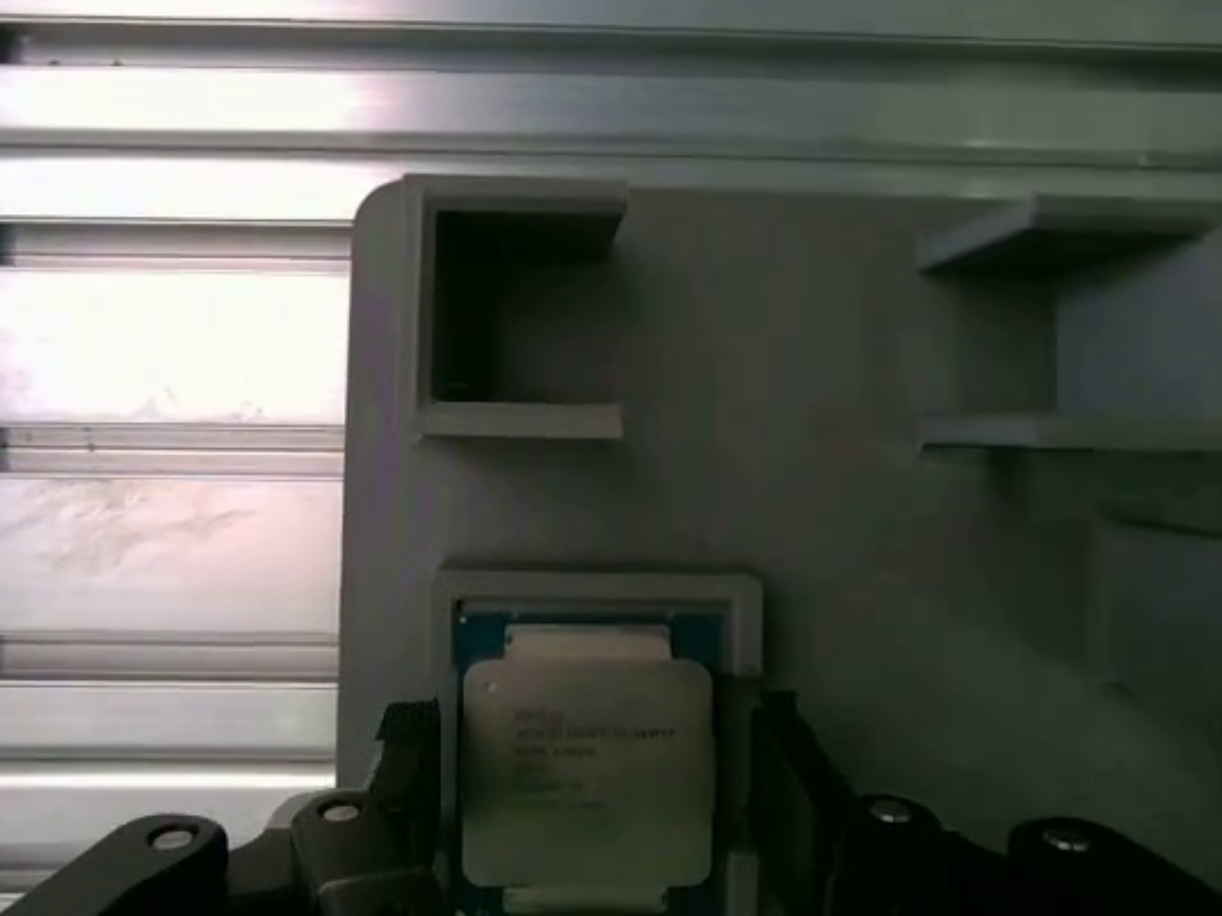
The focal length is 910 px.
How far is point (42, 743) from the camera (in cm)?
17.2
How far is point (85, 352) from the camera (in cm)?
17.5
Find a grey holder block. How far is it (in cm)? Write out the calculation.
Location: (1143, 320)
Endpoints: (1083, 199), (1083, 448)
Size in pixels = 448 - 199 = 249 px
Actual size ≈ 3.8 cm
Distance from the camera = focal length * actual size / size in pixels = 910 * 3.8 / 249 = 13.9 cm
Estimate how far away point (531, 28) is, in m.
0.180
